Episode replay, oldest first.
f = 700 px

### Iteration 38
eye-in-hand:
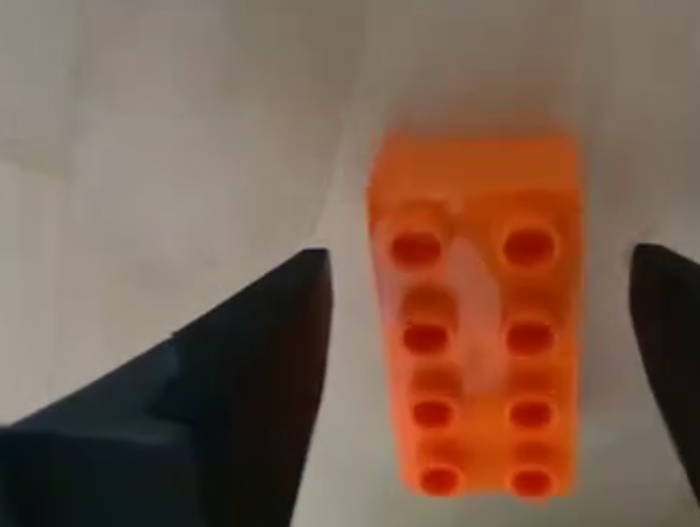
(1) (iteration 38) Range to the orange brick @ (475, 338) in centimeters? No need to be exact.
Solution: 11

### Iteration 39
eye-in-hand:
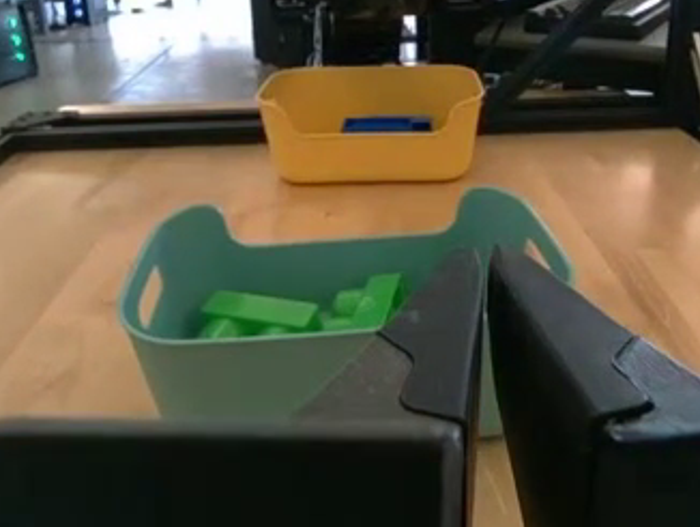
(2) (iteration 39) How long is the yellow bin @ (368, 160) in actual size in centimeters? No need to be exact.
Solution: 19
